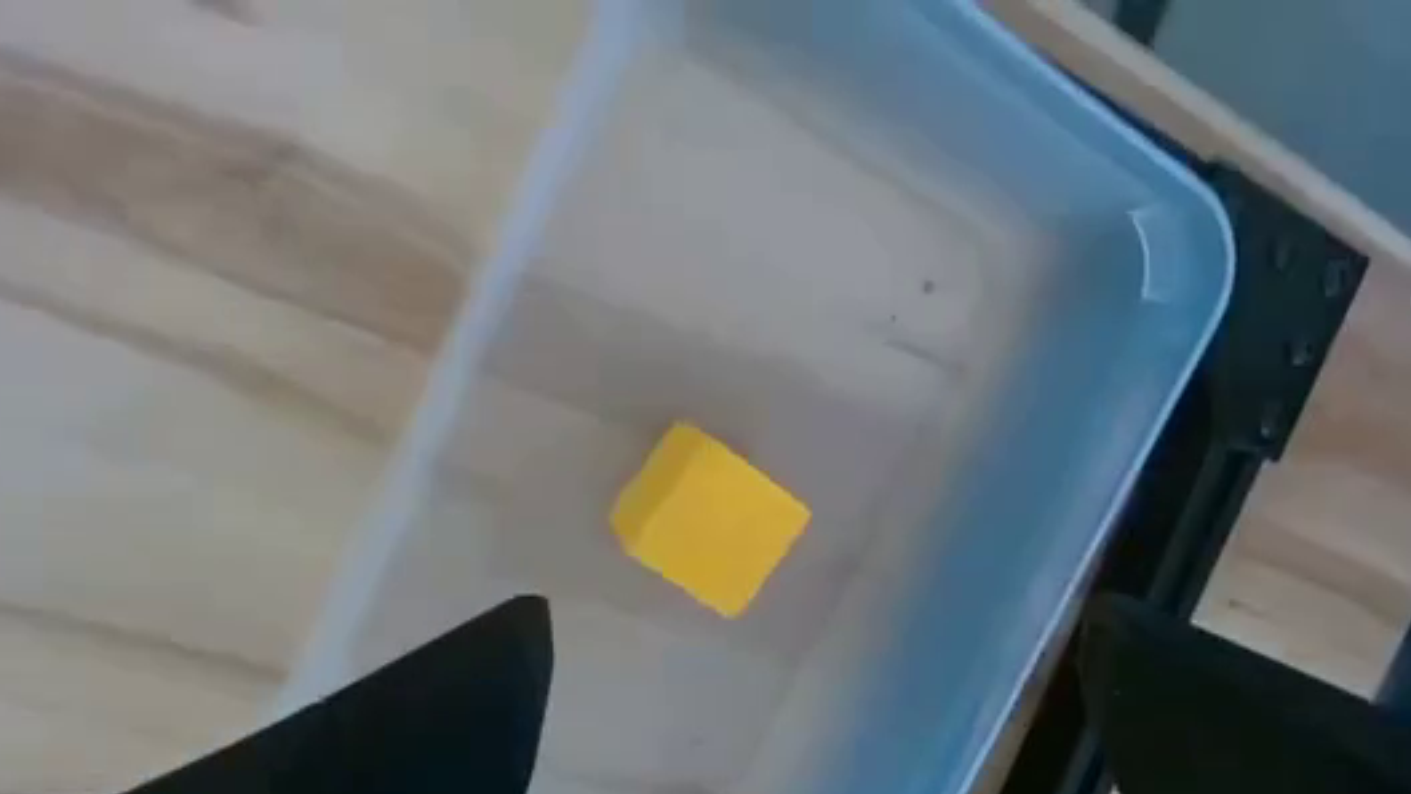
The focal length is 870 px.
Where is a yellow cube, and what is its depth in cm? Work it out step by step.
Location: (706, 522)
Edge pixels: (664, 578), (747, 460)
Size in pixels = √((747 - 664)² + (578 - 460)²) = 144 px
Real size ≈ 3.0 cm
Distance = focal length × real size / size in pixels = 870 × 3.0 / 144 = 18.1 cm
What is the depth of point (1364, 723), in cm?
7.1
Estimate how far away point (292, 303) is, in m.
0.179
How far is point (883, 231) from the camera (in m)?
0.214
